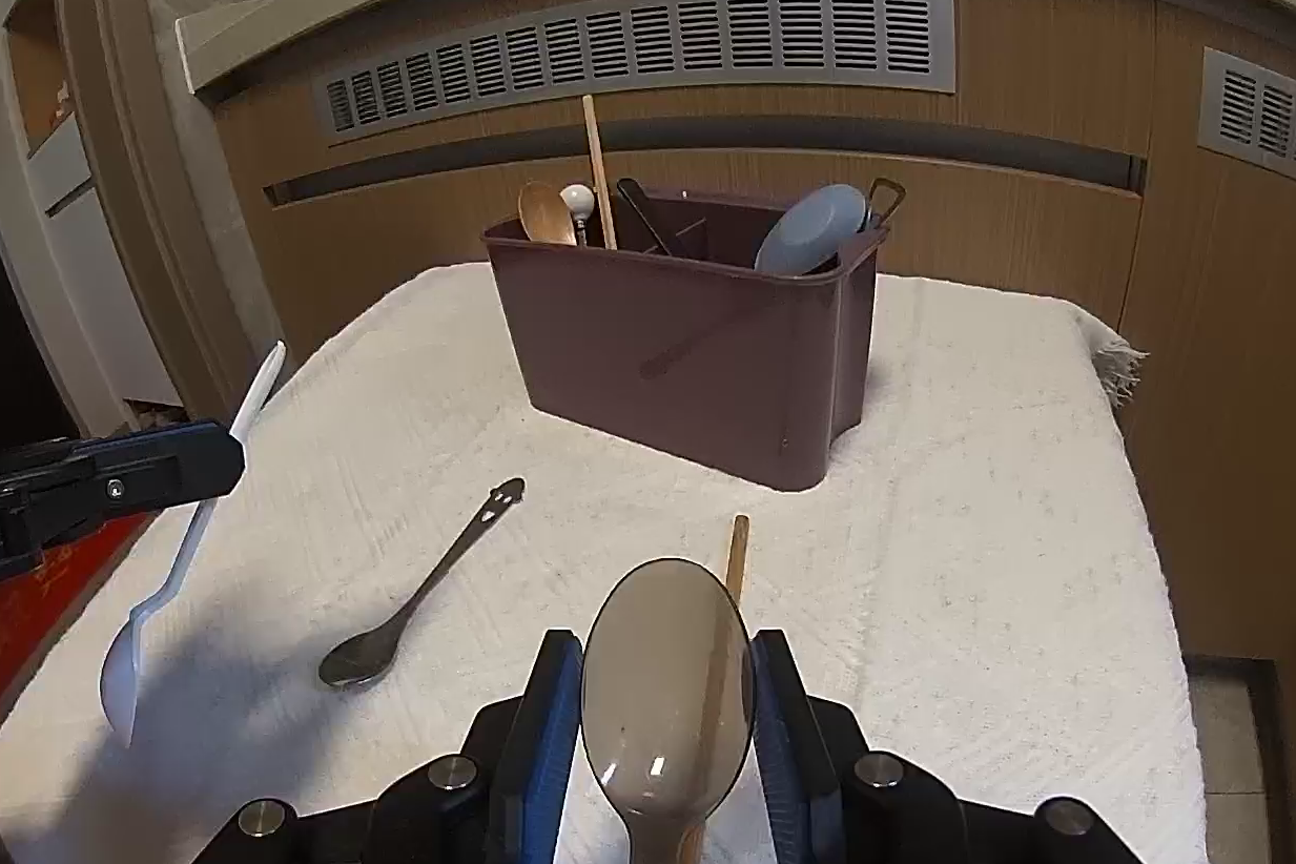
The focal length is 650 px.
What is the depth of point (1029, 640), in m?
0.209
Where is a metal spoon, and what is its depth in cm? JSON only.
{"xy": [354, 660], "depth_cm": 23.4}
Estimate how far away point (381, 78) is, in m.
0.482
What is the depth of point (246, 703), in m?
0.221
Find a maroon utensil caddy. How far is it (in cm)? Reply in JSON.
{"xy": [711, 362], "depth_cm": 27.3}
